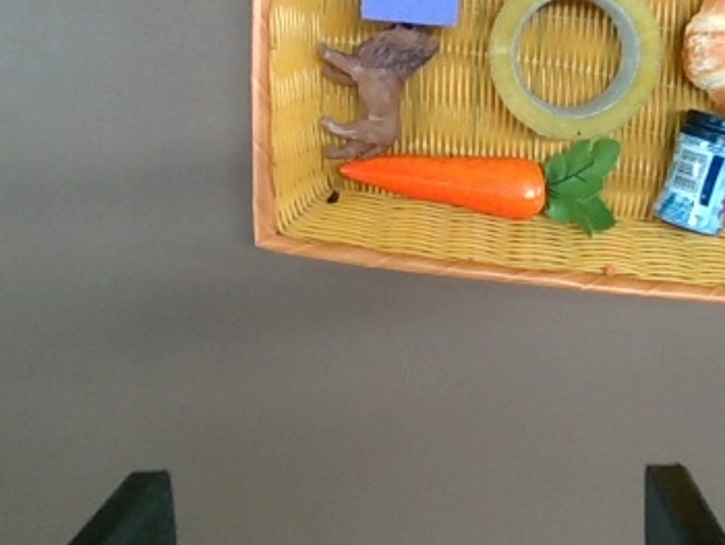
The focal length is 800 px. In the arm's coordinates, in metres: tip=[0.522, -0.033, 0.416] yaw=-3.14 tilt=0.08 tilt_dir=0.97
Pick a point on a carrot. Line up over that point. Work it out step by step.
Carrot: pixel (473, 181)
Spot straight below the gripper: (470, 168)
Error right in the picture ≈ 0.002 m
Error up in the picture ≈ -0.008 m
Picture right, in the arm's axes = (cos(yaw), sin(yaw)) = (cos(-3.14), sin(-3.14)) = (-1.000, -0.002)
Picture up, in the arm's axes = (-sin(yaw), cos(yaw)) = (0.002, -1.000)
Move = error right × picture right + error up × picture up = 0.002 × (-1.000, -0.002) + (-0.008) × (0.002, -1.000) = (-0.002, 0.008) m
Target = tip + move = (0.522, -0.033) + (-0.002, 0.008) = (0.520, -0.025) m
Length of the move = √((-0.002)² + 0.008²) = 0.008 m
Lined up already (within 0.02 m)? 0.008 < 0.02, so yes
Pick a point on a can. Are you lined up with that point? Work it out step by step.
Can: pixel (705, 173)
Spot straight below the gripper: (470, 168)
Error right in the picture ≈ 0.157 m
Error up in the picture ≈ -0.001 m
Picture right, in the arm's axes = (cos(yaw), sin(yaw)) = (cos(-3.14), sin(-3.14)) = (-1.000, -0.002)
Picture up, in the arm's axes = (-sin(yaw), cos(yaw)) = (0.002, -1.000)
Move = error right × picture right + error up × picture up = 0.157 × (-1.000, -0.002) + (-0.001) × (0.002, -1.000) = (-0.157, 0.001) m
Target = tip + move = (0.522, -0.033) + (-0.157, 0.001) = (0.365, -0.032) m
Length of the move = √((-0.157)² + 0.001²) = 0.157 m
Lined up (within 0.02 m)? 0.157 ≥ 0.02, so no
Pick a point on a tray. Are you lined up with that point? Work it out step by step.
Tray: pixel (270, 17)
Spot straight below the gripper: (470, 168)
Error right in the picture ≈ -0.123 m
Error up in the picture ≈ 0.102 m
Picture right, in the arm's axes = (cos(yaw), sin(yaw)) = (cos(-3.14), sin(-3.14)) = (-1.000, -0.002)
Picture up, in the arm's axes = (-sin(yaw), cos(yaw)) = (0.002, -1.000)
Move = error right × picture right + error up × picture up = -0.123 × (-1.000, -0.002) + 0.102 × (0.002, -1.000) = (0.123, -0.102) m
Target = tip + move = (0.522, -0.033) + (0.123, -0.102) = (0.645, -0.135) m
Length of the move = √(0.123² + (-0.102)²) = 0.160 m
Lined up (within 0.02 m)? 0.160 ≥ 0.02, so no
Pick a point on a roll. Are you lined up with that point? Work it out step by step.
Roll: pixel (576, 52)
Spot straight below the gripper: (470, 168)
Error right in the picture ≈ 0.075 m
Error up in the picture ≈ 0.078 m
Picture right, in the arm's axes = (cos(yaw), sin(yaw)) = (cos(-3.14), sin(-3.14)) = (-1.000, -0.002)
Picture up, in the arm's axes = (-sin(yaw), cos(yaw)) = (0.002, -1.000)
Move = error right × picture right + error up × picture up = 0.075 × (-1.000, -0.002) + 0.078 × (0.002, -1.000) = (-0.075, -0.078) m
Target = tip + move = (0.522, -0.033) + (-0.075, -0.078) = (0.447, -0.111) m
Length of the move = √((-0.075)² + (-0.078)²) = 0.108 m
Lined up (within 0.02 m)? 0.108 ≥ 0.02, so no
